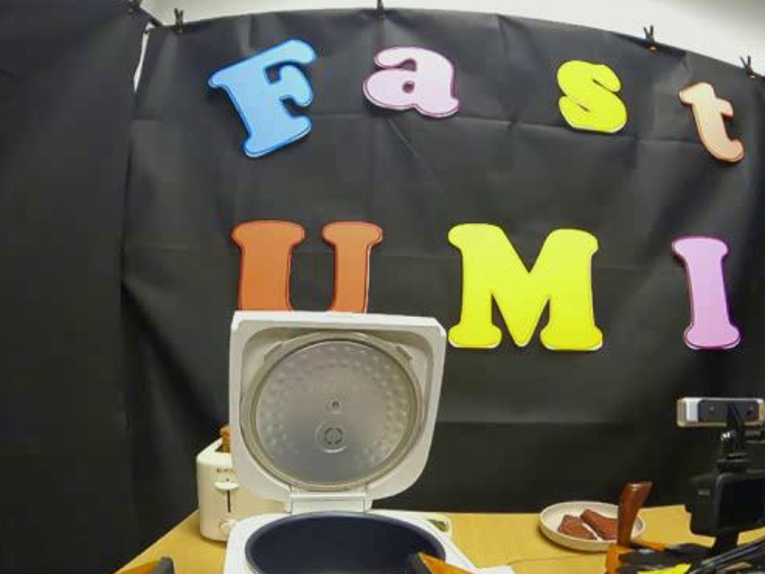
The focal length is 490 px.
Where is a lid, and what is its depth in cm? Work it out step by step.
Pixel: (335, 371)
Edges: (230, 411), (435, 411)
Apparent size = 435 - 230 = 205 px
Physical size ≈ 21.6 cm
Depth = focal length × physical size / apparent size = 490 × 21.6 / 205 = 51.6 cm
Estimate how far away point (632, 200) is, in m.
0.911
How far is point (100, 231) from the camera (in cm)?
95.6
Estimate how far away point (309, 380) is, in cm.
49.8
